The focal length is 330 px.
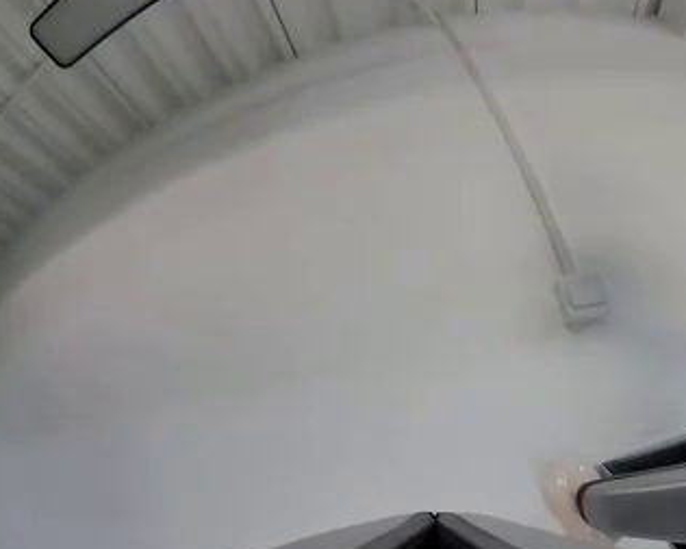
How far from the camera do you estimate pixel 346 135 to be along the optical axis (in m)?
0.888

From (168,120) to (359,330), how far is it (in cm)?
131.6

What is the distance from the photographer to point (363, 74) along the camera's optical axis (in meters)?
1.021

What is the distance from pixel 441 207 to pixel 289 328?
40.1 centimetres

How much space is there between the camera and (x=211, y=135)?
114.1 centimetres

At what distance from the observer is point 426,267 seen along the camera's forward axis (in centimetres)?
62.5

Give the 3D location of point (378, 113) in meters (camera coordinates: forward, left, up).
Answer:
(0.894, -0.081, 0.441)

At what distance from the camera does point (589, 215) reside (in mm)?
559

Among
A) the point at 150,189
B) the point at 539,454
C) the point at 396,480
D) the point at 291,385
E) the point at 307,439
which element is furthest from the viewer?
the point at 150,189

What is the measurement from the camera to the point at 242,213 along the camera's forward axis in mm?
880

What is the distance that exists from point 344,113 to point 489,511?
101.9 centimetres

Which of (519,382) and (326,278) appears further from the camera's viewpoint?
(326,278)

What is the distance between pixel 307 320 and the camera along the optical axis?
2.179 feet

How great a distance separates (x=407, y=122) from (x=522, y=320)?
59.7cm

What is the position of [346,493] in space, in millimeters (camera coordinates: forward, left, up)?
(484, 11, -368)

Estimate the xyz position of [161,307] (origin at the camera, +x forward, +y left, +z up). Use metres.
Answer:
(0.846, 0.471, -0.067)

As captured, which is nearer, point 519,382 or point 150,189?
point 519,382

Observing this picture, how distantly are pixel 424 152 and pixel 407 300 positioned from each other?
15.11 inches

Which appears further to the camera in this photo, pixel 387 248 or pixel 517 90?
pixel 517 90

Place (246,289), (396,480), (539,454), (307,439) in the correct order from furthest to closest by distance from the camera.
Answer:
(246,289) → (307,439) → (396,480) → (539,454)

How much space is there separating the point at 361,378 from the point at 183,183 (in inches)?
34.29

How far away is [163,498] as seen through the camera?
612 mm

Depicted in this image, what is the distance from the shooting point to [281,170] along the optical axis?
35.68 inches
